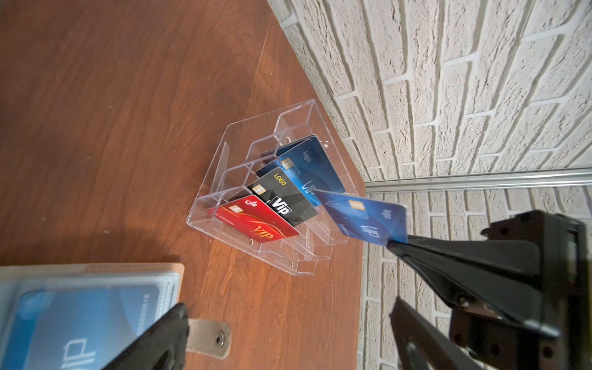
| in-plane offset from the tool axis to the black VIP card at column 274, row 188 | Left 1.5 centimetres, up 0.6 centimetres. |
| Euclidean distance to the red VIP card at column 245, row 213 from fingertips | 10.9 centimetres. |
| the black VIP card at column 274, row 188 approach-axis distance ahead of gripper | 10.3 centimetres. |
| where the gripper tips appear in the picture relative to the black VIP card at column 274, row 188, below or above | Below. |
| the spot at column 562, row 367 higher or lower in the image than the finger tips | Lower. |
